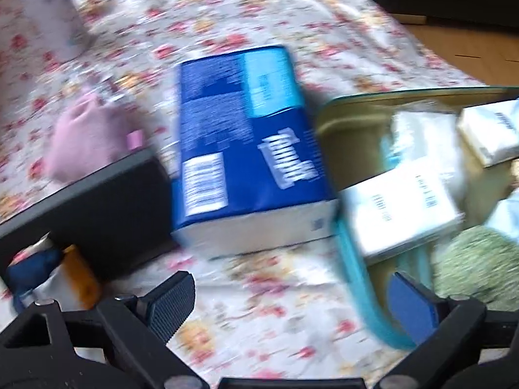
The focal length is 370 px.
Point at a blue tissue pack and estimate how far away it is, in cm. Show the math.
Location: (253, 188)
Opposite edges: (180, 162), (315, 139)
Apparent span = √((315 - 180)² + (162 - 139)²) = 137 px
Actual span ≈ 9.0 cm
Distance = focal length × actual span / apparent span = 370 × 9.0 / 137 = 24.3 cm
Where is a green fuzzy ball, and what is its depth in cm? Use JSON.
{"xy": [481, 265], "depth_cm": 18.6}
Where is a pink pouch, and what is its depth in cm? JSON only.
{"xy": [92, 137], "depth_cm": 27.2}
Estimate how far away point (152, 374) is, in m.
0.062
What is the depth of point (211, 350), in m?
0.228
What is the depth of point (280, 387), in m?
0.062
